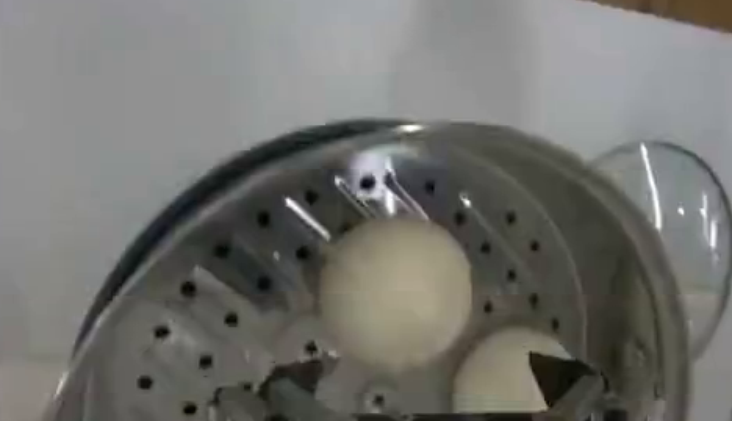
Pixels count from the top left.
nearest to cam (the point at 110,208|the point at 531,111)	the point at 110,208
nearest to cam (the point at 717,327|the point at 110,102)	the point at 110,102
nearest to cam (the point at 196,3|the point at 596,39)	the point at 196,3
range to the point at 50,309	0.351 metres
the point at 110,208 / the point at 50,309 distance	0.078 metres
